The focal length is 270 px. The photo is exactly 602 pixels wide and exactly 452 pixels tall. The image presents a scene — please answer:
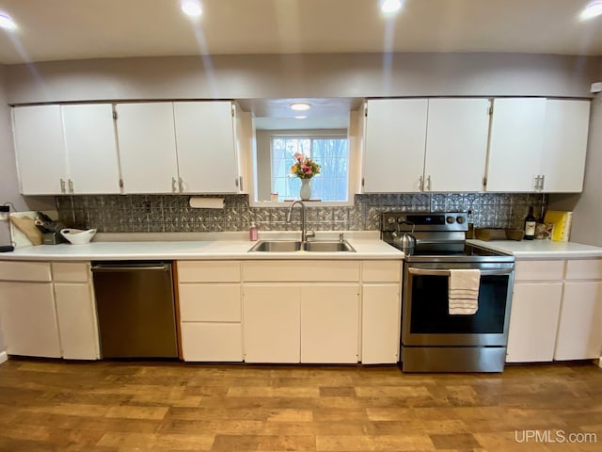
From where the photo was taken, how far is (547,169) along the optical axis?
221cm

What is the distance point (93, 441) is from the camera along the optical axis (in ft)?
4.86

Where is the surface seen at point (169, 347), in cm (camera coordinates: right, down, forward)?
(-102, 94, 206)

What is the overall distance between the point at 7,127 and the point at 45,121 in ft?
1.05

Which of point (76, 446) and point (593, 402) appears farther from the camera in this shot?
point (593, 402)

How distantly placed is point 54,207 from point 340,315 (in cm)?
287

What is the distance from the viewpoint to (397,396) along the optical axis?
178 cm

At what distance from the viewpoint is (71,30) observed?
5.82ft

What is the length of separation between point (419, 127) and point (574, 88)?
4.17ft

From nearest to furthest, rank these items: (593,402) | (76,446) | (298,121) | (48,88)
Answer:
1. (76,446)
2. (593,402)
3. (48,88)
4. (298,121)

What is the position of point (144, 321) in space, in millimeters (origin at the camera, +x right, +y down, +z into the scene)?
(-1206, 735, 2045)

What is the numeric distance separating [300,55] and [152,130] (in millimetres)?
1337

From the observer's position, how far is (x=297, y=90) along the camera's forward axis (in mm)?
2107

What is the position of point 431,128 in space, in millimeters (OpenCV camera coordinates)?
(1053, -787, 2146)

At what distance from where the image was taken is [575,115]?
2.17 meters

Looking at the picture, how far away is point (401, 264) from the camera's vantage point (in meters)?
1.97

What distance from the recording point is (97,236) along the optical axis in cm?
256

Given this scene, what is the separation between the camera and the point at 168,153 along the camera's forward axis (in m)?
2.20

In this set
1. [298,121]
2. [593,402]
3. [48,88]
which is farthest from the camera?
[298,121]

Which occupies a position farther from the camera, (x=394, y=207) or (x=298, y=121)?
(x=298, y=121)

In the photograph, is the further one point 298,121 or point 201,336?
point 298,121

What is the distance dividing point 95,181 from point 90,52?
3.22 ft

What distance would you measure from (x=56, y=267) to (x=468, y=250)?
3.32 meters
